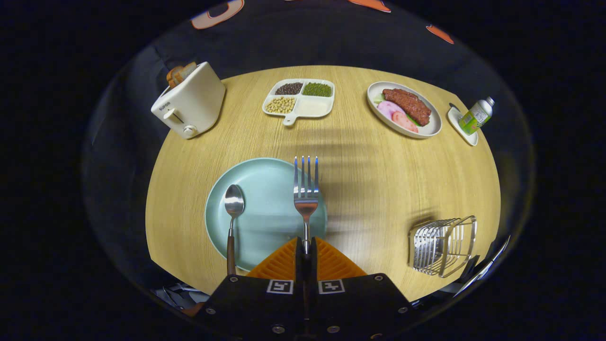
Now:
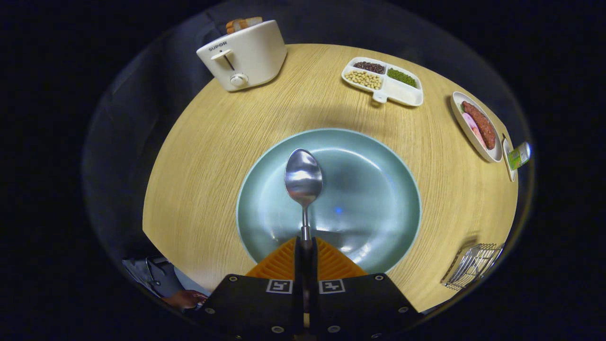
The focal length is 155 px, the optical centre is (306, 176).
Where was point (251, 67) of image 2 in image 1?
[195, 119]
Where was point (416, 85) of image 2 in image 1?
[330, 93]
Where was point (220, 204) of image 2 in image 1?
[199, 225]
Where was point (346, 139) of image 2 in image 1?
[262, 164]
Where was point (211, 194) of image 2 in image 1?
[192, 220]
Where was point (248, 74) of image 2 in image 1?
[195, 124]
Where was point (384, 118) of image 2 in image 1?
[297, 136]
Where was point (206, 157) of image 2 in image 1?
[182, 194]
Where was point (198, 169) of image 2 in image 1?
[179, 204]
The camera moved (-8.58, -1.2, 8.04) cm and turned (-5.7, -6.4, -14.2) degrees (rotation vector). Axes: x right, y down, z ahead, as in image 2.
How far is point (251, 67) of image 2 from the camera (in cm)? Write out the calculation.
Same point in image 1: (195, 119)
Lens distortion: too large to triangulate
Depth ≈ 20.6 cm
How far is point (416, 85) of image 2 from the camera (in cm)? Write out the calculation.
Same point in image 1: (330, 93)
Lens distortion: too large to triangulate
Depth ≈ 21.3 cm
